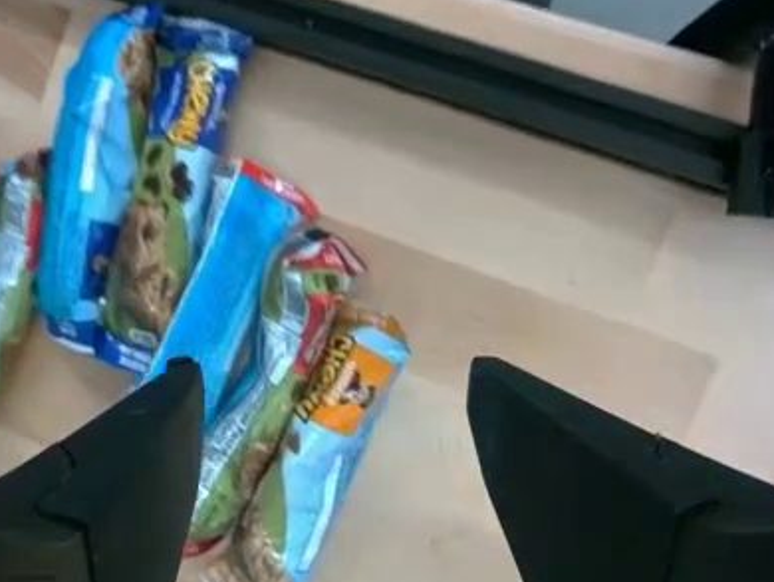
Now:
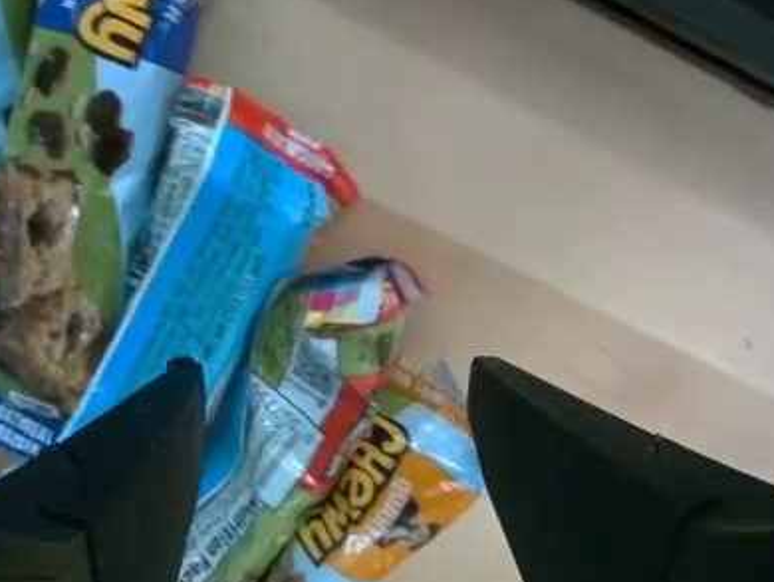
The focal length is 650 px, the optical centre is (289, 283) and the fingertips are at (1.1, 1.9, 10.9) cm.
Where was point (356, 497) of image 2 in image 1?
[326, 379]
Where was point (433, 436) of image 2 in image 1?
[368, 337]
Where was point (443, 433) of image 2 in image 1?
[374, 336]
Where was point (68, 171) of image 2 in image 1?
[162, 202]
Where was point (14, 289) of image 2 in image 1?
[134, 264]
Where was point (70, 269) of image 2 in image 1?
[162, 252]
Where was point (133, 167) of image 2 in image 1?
[194, 200]
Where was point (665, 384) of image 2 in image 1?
[524, 314]
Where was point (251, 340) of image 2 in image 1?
[260, 292]
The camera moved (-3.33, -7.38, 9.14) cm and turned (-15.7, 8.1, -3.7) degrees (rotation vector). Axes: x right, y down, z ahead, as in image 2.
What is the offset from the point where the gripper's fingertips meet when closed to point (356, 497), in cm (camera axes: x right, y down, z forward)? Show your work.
Same point in image 1: (326, 379)
Lens distortion: small
Corrected for the turn = (326, 379) rotated by (15.7, -8.1, 3.7) degrees = (233, 199)
Parallax in y = 199 − 497 = -298 px
Pixels from centre = 199 − 283 = -84 px
Depth = (focal length × move down − pixels from centre × move ahead) / parallax = (650 × (-7.38) − (-84) × 9.14) / (-298) = (-4797 − (-767.76)) / (-298) = -4029.24 / (-298) = 13.5 cm
Right of the camera = (x − centre x) × depth / focal length = (356 − 289) × 13.5 / 650 = 1.4 cm
Down from the camera = (y − centre y) × depth / focal length = (497 − 283) × 13.5 / 650 = 4.4 cm
Offset = (right, down, depth) − fingertips = (1.4, 4.4, 13.5) − (1.1, 1.9, 10.9) = (0.3, 2.5, 2.6) cm
Between the fingers? no
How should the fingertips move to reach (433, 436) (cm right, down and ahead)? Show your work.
Same point in image 1: (368, 337)
Lens distortion: small
Corrected for the turn = (368, 337) rotated by (15.7, -8.1, 3.7) degrees = (278, 159)
Parallax in y = 159 − 436 = -277 px
Pixels from centre = 159 − 283 = -124 px
Depth = (focal length × move down − pixels from centre × move ahead) / parallax = (650 × (-7.38) − (-124) × 9.14) / (-277) = (-4797 − (-1133.36)) / (-277) = -3663.64 / (-277) = 13.2 cm
Right of the camera = (x − centre x) × depth / focal length = (433 − 289) × 13.2 / 650 = 2.9 cm
Down from the camera = (y − centre y) × depth / focal length = (436 − 283) × 13.2 / 650 = 3.1 cm
Offset = (right, down, depth) − fingertips = (2.9, 3.1, 13.2) − (1.1, 1.9, 10.9) = (1.8, 1.2, 2.3) cm
Between the fingers? no
